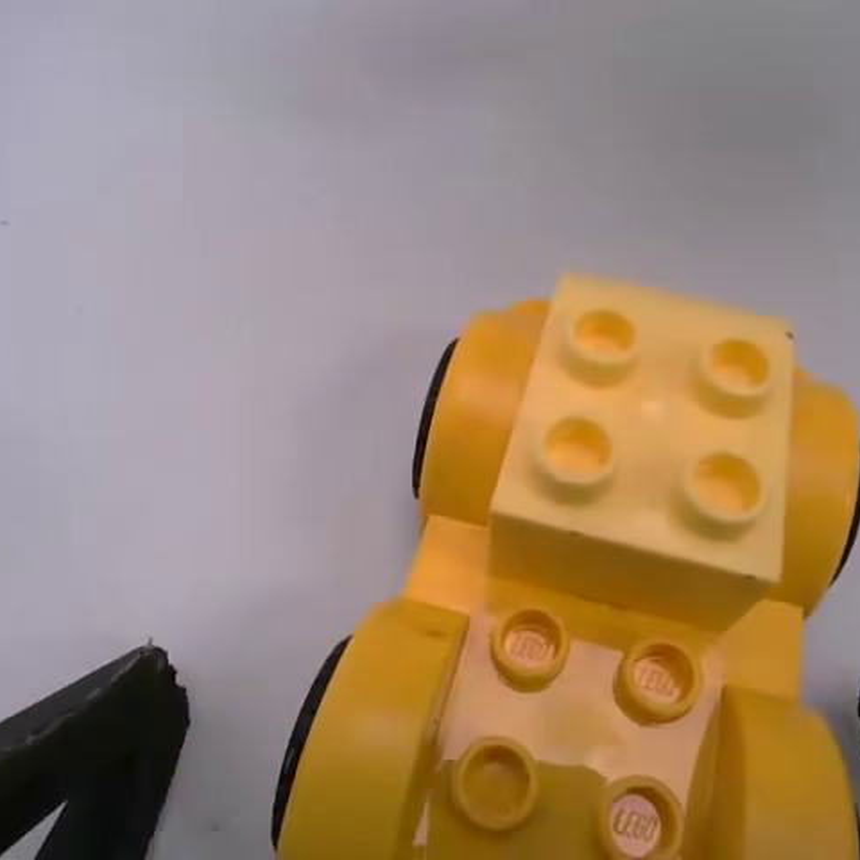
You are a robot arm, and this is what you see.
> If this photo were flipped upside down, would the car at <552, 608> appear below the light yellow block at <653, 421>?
no
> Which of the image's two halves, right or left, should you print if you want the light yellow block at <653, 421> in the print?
right
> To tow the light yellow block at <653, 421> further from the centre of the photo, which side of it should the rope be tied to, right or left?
right
